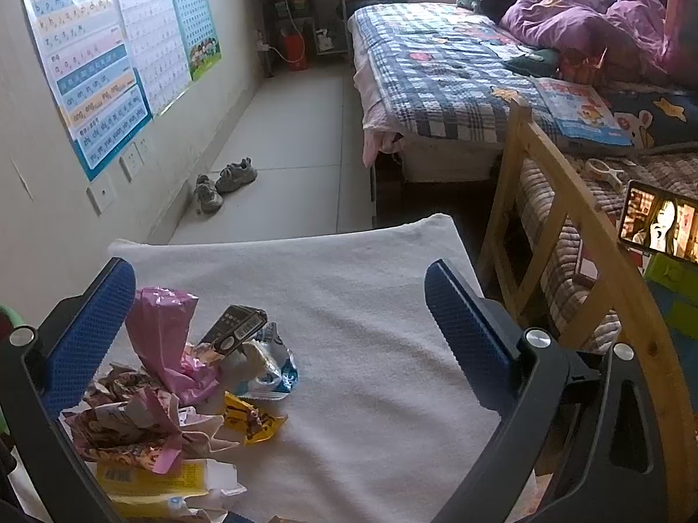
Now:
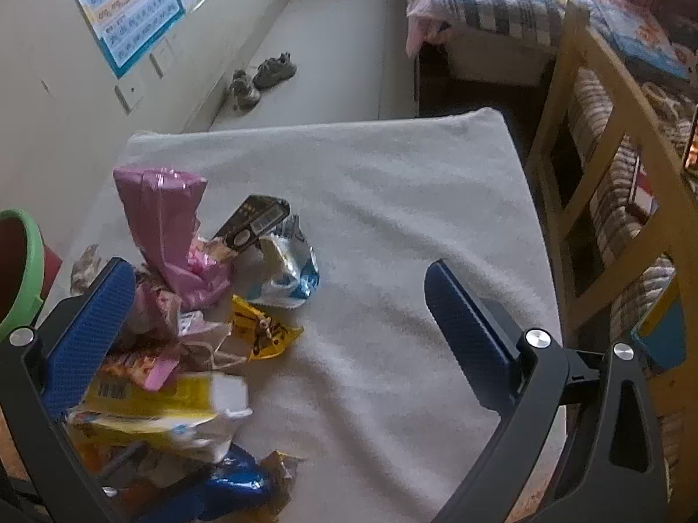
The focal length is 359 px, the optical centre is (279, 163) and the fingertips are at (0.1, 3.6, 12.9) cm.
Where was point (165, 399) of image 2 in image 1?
[168, 481]
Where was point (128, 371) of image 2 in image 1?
[136, 459]
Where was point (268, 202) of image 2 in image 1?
[247, 312]
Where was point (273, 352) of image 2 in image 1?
[264, 436]
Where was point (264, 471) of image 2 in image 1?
out of view
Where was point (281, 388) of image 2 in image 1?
[274, 467]
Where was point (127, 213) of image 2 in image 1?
[128, 326]
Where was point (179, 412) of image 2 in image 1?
[178, 490]
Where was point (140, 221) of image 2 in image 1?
[142, 334]
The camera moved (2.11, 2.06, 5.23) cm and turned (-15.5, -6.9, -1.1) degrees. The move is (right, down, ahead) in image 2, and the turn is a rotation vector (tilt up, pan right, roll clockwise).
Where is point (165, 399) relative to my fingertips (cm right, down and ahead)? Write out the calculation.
Same point in image 1: (168, 481)
Lens distortion: too large to triangulate
Depth by eye ≈ 19.6 cm
Right of the camera ≈ -7.8 cm
Down from the camera ≈ 16.0 cm
From the fingertips = (right, down, depth) - fingertips = (-7.8, 16.0, 19.6) - (0.1, 3.6, 12.9) = (-7.9, 12.4, 6.7) cm
Between the fingers? no
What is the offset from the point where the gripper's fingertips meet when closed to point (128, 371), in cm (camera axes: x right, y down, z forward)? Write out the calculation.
Same point in image 1: (136, 459)
Lens distortion: too large to triangulate
Depth by eye ≈ 18.7 cm
Right of the camera ≈ -9.7 cm
Down from the camera ≈ 13.4 cm
From the fingertips = (right, down, depth) - fingertips = (-9.7, 13.4, 18.7) - (0.1, 3.6, 12.9) = (-9.8, 9.8, 5.8) cm
Between the fingers? no
